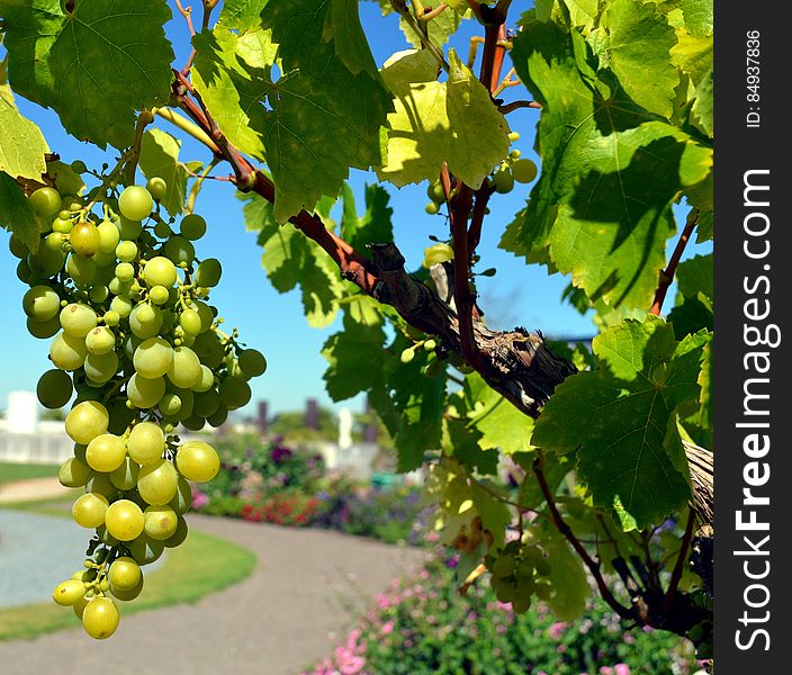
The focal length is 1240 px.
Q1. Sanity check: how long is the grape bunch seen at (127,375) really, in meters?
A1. approx. 0.192 meters

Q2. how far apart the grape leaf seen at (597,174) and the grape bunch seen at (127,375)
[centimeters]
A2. approx. 21.5 centimeters

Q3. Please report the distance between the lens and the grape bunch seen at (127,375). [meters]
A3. approx. 0.528 meters

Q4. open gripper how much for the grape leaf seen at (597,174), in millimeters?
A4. approx. 119 millimeters

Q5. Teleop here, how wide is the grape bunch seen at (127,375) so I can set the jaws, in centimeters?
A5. approx. 9.5 centimeters

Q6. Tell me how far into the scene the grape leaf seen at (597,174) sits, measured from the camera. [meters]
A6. approx. 0.514 meters

